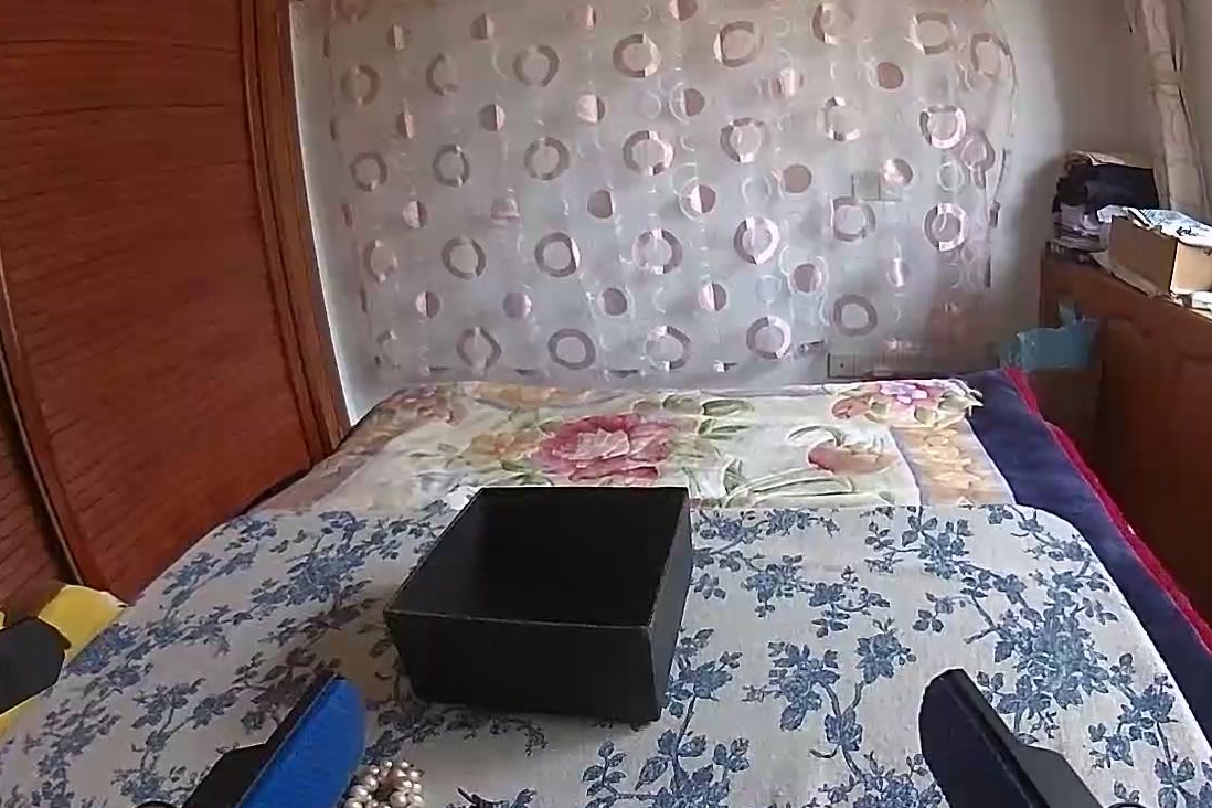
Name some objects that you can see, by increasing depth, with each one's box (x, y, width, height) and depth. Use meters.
1. black box: [385, 487, 307, 238], 0.388 m
2. floral quilt: [265, 380, 746, 132], 1.223 m
3. wooden cabinet: [1083, 285, 93, 250], 1.409 m
4. cardboard box: [1027, 363, 74, 90], 1.608 m

